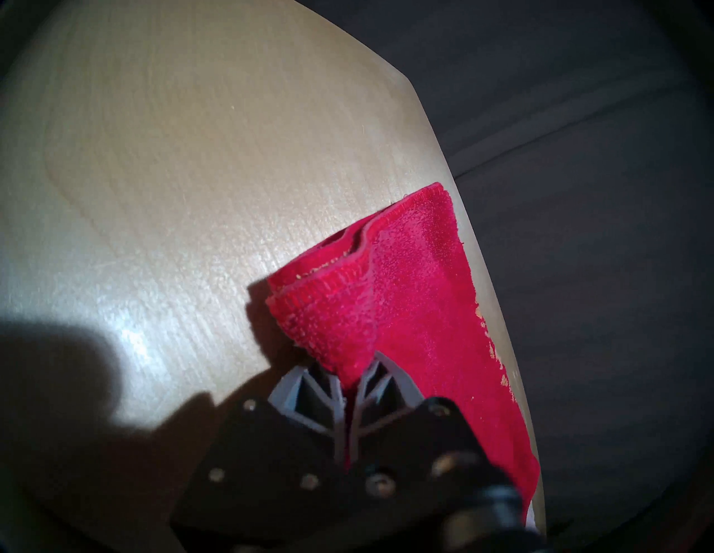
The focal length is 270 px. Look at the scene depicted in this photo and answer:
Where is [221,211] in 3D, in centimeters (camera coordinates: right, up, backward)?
(-5.0, 2.4, -10.1)

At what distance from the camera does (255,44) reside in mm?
138

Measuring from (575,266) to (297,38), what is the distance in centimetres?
95.9

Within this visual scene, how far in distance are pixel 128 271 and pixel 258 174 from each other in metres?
0.07

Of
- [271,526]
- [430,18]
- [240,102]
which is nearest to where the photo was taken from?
[271,526]

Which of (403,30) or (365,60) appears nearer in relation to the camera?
(365,60)

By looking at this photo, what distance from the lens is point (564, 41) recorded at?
0.59 m

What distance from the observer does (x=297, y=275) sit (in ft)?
0.34

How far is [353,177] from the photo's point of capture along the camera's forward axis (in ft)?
0.59

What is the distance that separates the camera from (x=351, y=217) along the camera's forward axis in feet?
0.54

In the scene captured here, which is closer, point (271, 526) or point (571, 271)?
point (271, 526)

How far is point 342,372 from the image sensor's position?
0.10 meters

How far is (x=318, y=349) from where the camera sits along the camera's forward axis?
0.326 feet

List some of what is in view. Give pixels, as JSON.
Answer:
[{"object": "red towel", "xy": [405, 301]}]

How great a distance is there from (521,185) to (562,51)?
1.429 feet

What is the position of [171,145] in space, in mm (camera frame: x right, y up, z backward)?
(-67, 48, -90)

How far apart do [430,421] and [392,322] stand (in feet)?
0.28

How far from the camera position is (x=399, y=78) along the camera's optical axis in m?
0.34
